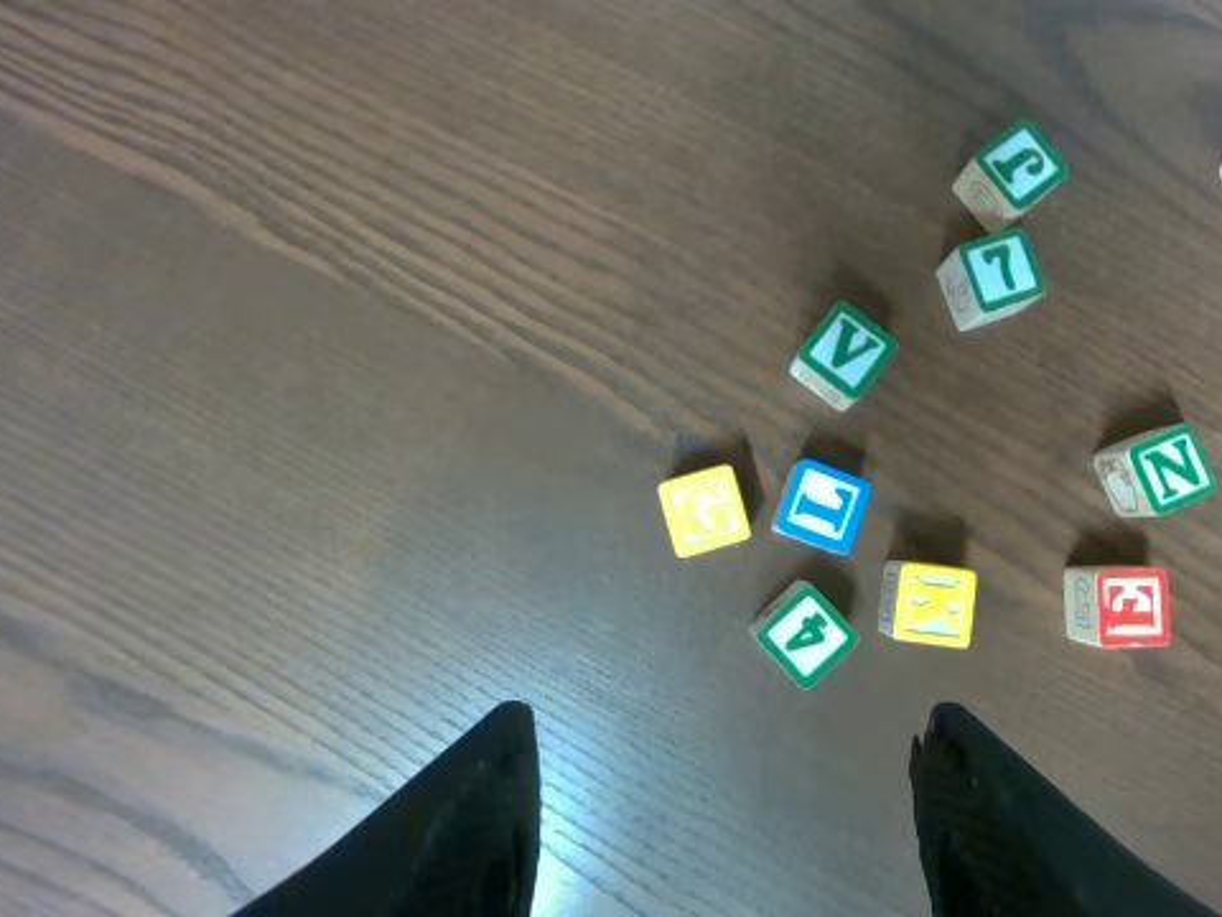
### how far and which way, in camera directions (left/right, up/down, forward/back), is the yellow cube at x=701, y=497 from the blue-faced cube at x=826, y=495?
Left by 4.9cm / down by 0.1cm / back by 0.2cm.

### Is the blue-faced cube at x=826, y=495 too wide for the jaws at an opening of 1cm? Return a boolean.
True

